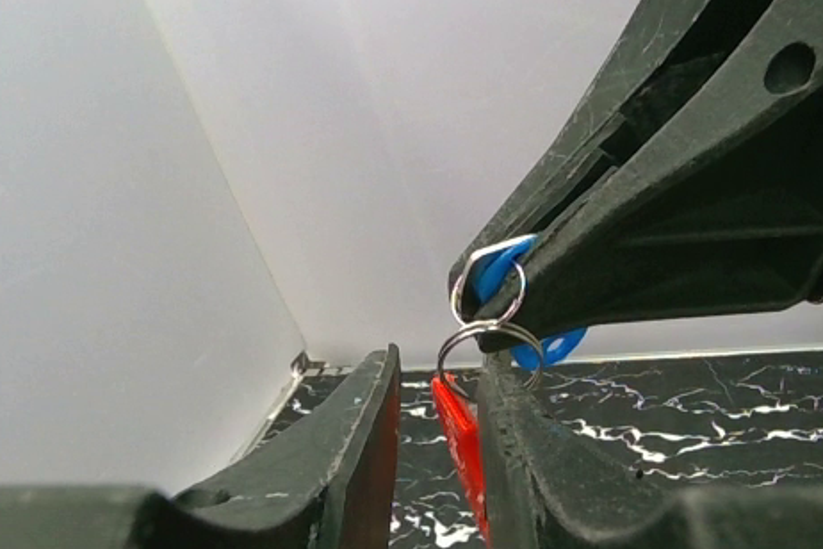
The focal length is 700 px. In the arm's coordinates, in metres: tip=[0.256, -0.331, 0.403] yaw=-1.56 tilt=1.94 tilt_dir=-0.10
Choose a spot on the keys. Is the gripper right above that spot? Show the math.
Keys: pixel (488, 277)
Spot straight below the gripper: below the picture
Error right in the picture ≈ 0.016 m
Error up in the picture ≈ 0.010 m
Picture right, in the arm's axes = (cos(yaw), sin(yaw)) = (cos(-1.56), sin(-1.56)) = (0.011, -1.000)
Picture up, in the arm's axes = (-sin(yaw), cos(yaw)) = (1.000, 0.011)
Move = error right × picture right + error up × picture up = 0.016 × (0.011, -1.000) + 0.010 × (1.000, 0.011) = (0.010, -0.016) m
Target = tip + move = (0.256, -0.331) + (0.010, -0.016) = (0.266, -0.347) m
Distance to move = √(0.010² + (-0.016)²) = 0.019 m
Lined up (within 0.02 m)? 0.019 < 0.02, so yes
